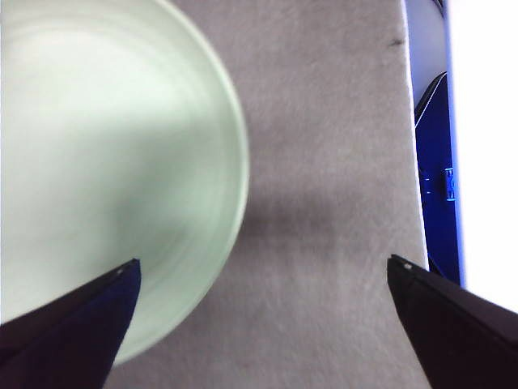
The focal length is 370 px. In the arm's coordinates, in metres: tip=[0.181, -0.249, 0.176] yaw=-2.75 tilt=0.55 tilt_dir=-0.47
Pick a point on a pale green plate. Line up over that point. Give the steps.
Pale green plate: at (125, 151)
Going straight down, the gripper lands at: (344, 239)
Gap right in the picture ≈ -0.102 m
Gap up in the picture ≈ 0.056 m
Picture right, in the arm's axes = (cos(yaw), sin(yaw)) = (cos(-2.75), sin(-2.75)) = (-0.924, -0.382)
Picture up, in the arm's axes = (-sin(yaw), cos(yaw)) = (0.382, -0.924)
Move = gap right × picture right + gap up × picture up = -0.102 × (-0.924, -0.382) + 0.056 × (0.382, -0.924) = (0.116, -0.013) m
Target = tip + move = (0.181, -0.249) + (0.116, -0.013) = (0.297, -0.262) m
Length of the move = √(0.116² + (-0.013)²) = 0.117 m
Lined up before moving (within 0.02 m)? 0.117 ≥ 0.02, so no
